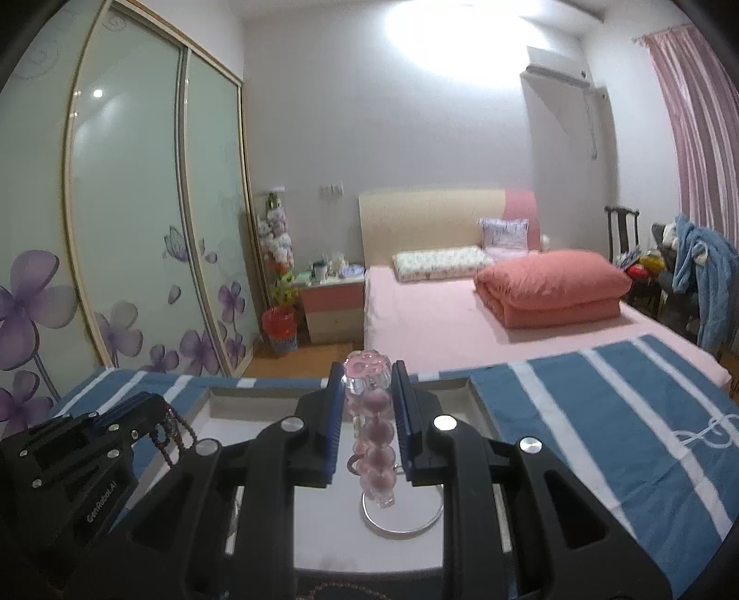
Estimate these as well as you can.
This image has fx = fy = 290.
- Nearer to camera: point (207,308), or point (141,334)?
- point (141,334)
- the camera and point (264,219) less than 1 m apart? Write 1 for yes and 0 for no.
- 0
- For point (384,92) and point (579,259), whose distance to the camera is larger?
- point (384,92)
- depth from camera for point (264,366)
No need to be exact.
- roughly 1.9 m
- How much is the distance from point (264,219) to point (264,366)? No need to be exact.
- roughly 1.1 m
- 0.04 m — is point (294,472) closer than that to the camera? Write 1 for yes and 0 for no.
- 0
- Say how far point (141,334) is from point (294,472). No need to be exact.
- roughly 1.3 m
